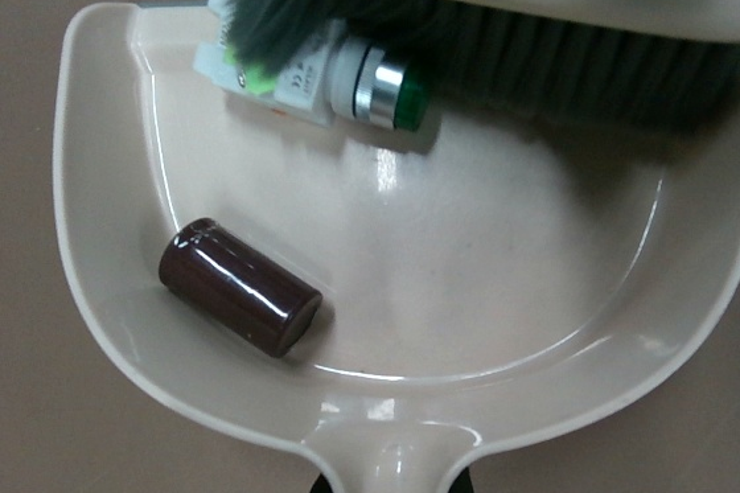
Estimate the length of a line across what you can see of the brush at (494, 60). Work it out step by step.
Actual span ≈ 17.3 cm
Endpoints: (231, 21), (730, 95)
Span in pixels = √((730 − 231)² + (95 − 21)²) = 504 px
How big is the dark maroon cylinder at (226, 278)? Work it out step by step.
Actual span ≈ 5.7 cm
Endpoints: (172, 242), (305, 331)
Span in pixels = √((305 − 172)² + (331 − 242)²) = 160 px
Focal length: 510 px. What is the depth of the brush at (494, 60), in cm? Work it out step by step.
Distance = focal length × actual span ÷ span in pixels = 510 × 17.3 ÷ 504 = 17.5 cm
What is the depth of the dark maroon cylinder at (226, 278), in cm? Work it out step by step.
Distance = focal length × actual span ÷ span in pixels = 510 × 5.7 ÷ 160 = 18.2 cm
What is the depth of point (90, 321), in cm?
15.1
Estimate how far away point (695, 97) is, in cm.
17.0
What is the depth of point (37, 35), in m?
0.209
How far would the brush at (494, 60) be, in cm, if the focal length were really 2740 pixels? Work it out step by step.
Distance = focal length × actual span ÷ span in pixels = 2740 × 17.3 ÷ 504 = 94.1 cm
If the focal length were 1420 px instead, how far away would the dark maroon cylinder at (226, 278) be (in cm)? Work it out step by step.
Distance = focal length × actual span ÷ span in pixels = 1420 × 5.7 ÷ 160 = 50.6 cm
